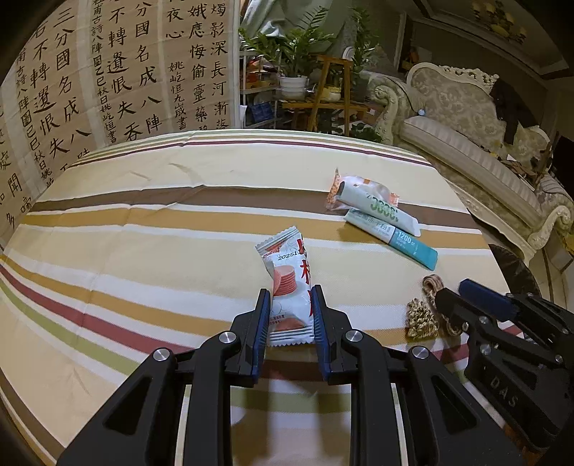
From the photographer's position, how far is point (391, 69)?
103.34 inches

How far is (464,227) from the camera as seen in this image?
204 mm

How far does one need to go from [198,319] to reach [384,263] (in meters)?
0.143

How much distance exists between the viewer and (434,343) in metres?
0.118

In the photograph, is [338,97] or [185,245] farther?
[338,97]

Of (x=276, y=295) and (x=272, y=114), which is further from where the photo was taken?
(x=272, y=114)

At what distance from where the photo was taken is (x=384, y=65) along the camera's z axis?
2455mm

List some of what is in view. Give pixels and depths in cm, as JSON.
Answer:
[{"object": "striped tablecloth", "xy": [143, 251], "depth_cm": 15.5}, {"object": "snack packet", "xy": [288, 287], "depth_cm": 11.1}]

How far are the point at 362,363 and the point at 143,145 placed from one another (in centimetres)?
43.5

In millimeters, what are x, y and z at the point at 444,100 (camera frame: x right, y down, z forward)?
(1364, -1239, 1275)

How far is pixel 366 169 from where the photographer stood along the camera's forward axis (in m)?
0.265

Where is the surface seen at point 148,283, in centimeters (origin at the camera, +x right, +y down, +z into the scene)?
(-10.5, 3.1, 13.7)

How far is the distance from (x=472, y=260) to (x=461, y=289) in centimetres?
6.2

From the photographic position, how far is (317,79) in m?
0.959

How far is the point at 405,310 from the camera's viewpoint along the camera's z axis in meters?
0.137

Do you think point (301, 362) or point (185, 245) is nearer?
point (301, 362)

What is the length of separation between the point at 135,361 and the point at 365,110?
1440 mm

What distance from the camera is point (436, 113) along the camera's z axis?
1.381m
